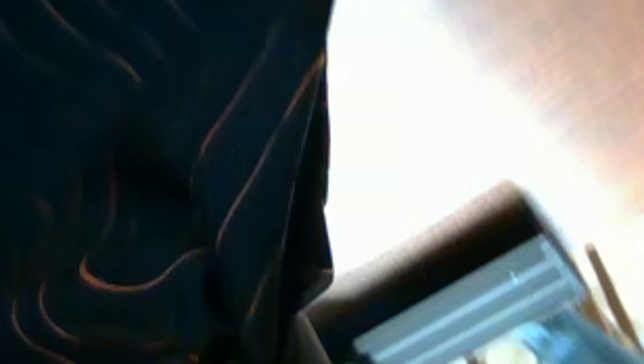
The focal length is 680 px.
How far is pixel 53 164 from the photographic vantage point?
0.210 metres

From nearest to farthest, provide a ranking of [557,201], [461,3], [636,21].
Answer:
[461,3]
[636,21]
[557,201]

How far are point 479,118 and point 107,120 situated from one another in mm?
142

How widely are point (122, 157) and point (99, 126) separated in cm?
1.3

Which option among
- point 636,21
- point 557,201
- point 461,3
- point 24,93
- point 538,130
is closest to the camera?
point 24,93

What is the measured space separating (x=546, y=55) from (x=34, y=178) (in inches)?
7.31

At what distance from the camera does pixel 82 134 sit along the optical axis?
206 mm

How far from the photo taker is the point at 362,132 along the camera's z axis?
0.851 feet

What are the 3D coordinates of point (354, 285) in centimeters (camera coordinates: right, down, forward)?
(1.4, 4.8, 32.5)

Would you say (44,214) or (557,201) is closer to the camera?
(44,214)

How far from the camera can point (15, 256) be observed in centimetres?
22.1

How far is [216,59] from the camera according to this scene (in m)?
0.202

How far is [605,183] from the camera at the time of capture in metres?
0.315

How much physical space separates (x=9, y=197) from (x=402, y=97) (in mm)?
141

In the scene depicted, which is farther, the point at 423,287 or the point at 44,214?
the point at 423,287

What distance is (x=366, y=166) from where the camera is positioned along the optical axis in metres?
0.272

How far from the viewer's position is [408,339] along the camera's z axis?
1.098 ft

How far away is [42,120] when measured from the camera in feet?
0.664

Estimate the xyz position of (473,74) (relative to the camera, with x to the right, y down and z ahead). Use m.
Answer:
(0.055, -0.040, 0.252)

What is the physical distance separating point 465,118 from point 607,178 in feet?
0.292

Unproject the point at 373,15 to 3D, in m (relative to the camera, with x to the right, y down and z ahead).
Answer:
(0.017, -0.055, 0.223)
